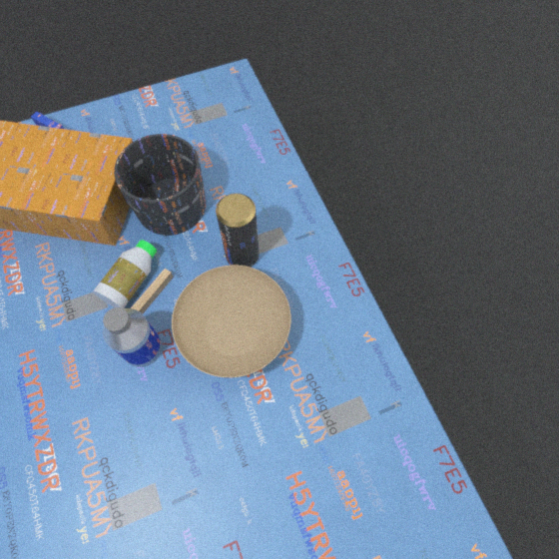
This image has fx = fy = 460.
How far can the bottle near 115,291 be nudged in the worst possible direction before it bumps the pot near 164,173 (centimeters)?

3.1

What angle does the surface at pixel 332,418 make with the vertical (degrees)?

90

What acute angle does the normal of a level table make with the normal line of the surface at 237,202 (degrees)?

0

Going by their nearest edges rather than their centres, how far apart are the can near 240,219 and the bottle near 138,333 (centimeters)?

15.0

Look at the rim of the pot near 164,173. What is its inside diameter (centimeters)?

11.6

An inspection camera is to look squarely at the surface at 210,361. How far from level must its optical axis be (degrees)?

50

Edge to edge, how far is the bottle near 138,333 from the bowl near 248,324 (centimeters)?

2.4

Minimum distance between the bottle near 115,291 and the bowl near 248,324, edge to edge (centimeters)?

7.6

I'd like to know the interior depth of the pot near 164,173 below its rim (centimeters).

9.9

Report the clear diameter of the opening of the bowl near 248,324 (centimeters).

16.0

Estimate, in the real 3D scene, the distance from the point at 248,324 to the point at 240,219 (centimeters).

16.2

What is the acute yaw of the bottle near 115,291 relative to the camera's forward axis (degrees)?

28

